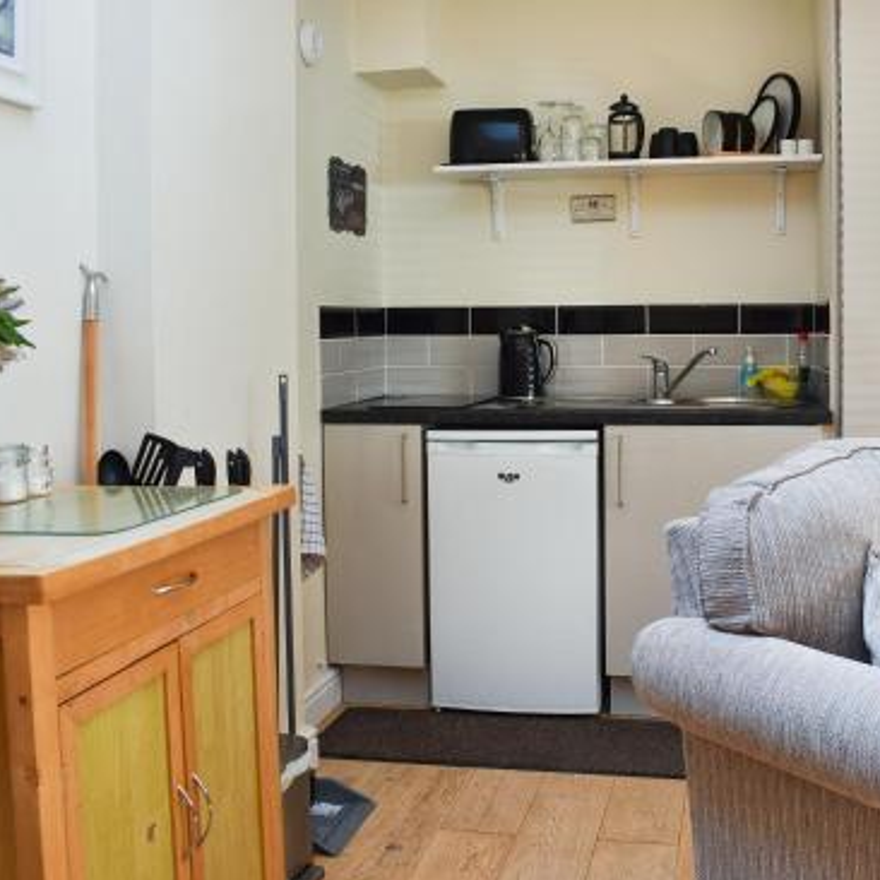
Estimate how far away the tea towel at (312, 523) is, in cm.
343.9
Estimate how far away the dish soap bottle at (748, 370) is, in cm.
452.0
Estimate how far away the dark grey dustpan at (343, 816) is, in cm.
327.1
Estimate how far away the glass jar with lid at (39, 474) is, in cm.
225.8
